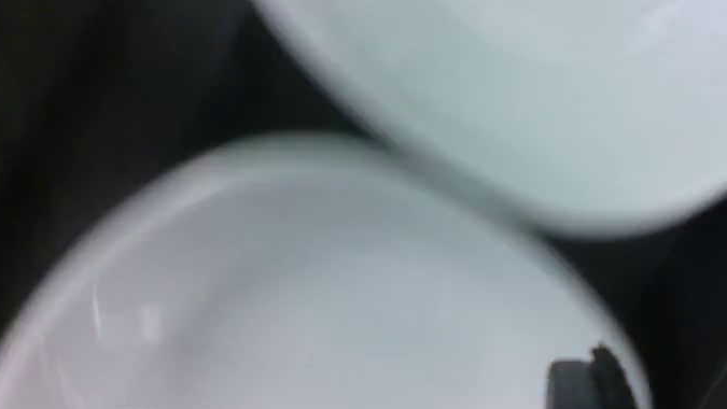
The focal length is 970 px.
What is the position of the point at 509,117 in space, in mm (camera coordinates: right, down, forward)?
(31, -18, 202)

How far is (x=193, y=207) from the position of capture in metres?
0.198

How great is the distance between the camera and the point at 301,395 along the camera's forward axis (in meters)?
0.238

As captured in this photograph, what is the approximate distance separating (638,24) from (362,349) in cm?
9.8

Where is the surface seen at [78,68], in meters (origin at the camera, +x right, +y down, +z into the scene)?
(-0.061, -0.030, 0.219)

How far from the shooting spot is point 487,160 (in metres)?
0.201

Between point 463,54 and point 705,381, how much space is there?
0.088 m

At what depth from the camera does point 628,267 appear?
9.10 inches

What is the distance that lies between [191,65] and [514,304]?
3.50 inches

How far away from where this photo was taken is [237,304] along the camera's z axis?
22.7 centimetres

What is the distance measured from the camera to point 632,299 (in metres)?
0.234

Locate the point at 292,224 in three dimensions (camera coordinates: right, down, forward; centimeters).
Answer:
(-1.5, 0.4, 21.2)

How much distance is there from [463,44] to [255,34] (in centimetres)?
4.7

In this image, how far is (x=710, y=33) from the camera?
7.71 inches

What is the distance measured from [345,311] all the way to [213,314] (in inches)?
1.17

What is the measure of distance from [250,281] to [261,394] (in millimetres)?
31

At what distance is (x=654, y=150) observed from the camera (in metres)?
0.198

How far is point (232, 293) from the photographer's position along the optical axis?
22.5 cm
